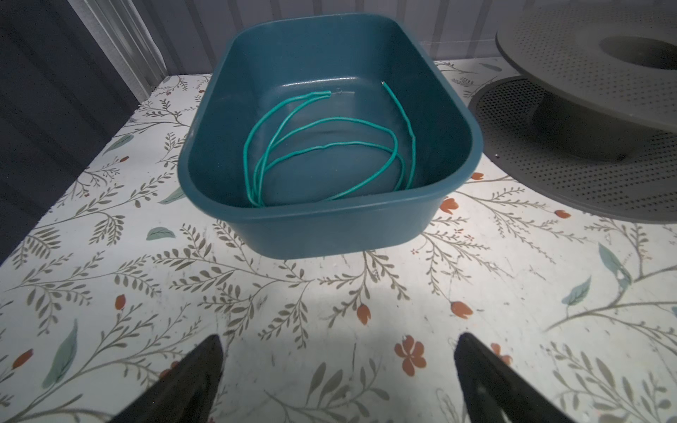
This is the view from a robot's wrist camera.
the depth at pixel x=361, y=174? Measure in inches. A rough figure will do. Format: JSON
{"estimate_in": 8}
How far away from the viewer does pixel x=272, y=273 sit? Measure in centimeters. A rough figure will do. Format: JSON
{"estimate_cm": 16}
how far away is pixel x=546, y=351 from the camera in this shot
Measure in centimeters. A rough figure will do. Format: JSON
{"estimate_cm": 13}
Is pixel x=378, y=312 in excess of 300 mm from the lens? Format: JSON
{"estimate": false}
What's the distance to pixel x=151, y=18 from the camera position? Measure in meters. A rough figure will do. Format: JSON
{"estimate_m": 0.33}
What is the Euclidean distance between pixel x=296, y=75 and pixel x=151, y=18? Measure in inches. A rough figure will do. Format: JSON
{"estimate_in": 9}
